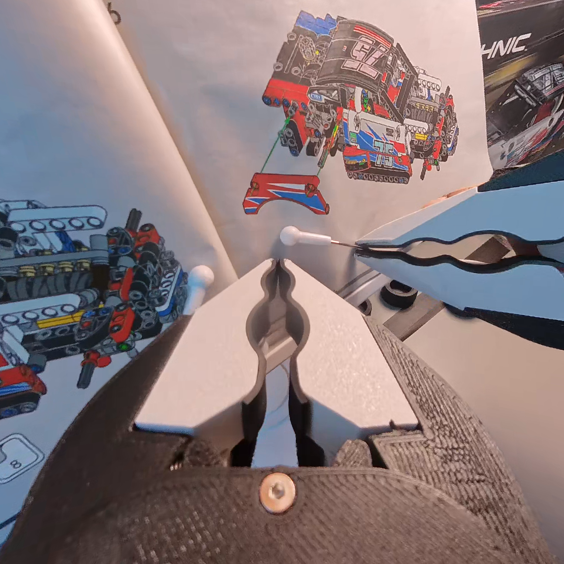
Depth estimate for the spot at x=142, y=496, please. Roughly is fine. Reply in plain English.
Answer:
2 inches or so.
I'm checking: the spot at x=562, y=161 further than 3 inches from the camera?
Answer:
yes
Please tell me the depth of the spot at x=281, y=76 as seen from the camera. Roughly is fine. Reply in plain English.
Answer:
Roughly 6 inches.
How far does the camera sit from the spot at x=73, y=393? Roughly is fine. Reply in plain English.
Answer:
Maybe 4 inches.
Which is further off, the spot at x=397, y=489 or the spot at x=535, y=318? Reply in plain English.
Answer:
The spot at x=535, y=318, I'd say.
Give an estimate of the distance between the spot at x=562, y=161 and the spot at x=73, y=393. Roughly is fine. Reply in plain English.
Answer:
Approximately 9 inches.
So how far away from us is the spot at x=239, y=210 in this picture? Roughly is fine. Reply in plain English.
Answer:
That's 6 inches.
